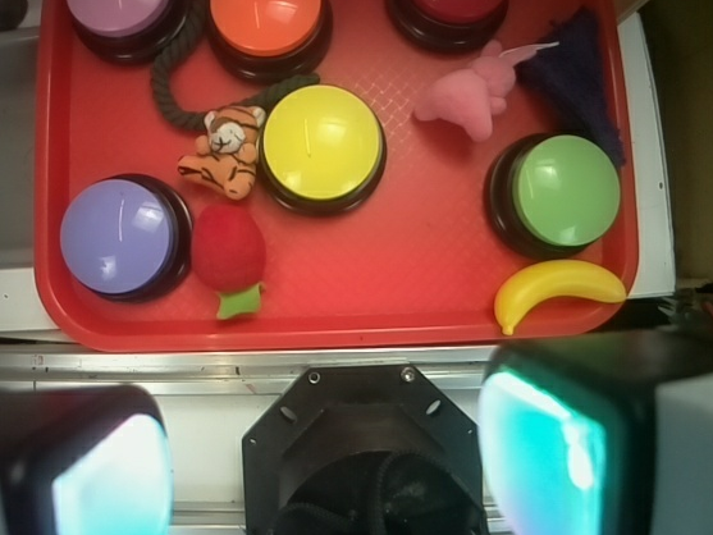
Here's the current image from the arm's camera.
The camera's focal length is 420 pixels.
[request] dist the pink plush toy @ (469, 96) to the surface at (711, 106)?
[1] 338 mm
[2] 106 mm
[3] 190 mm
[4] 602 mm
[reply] [3]
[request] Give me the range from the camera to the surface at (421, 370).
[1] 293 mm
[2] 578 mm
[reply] [1]
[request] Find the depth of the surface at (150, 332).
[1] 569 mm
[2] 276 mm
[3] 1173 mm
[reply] [2]
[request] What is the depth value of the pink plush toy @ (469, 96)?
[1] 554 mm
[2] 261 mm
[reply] [2]
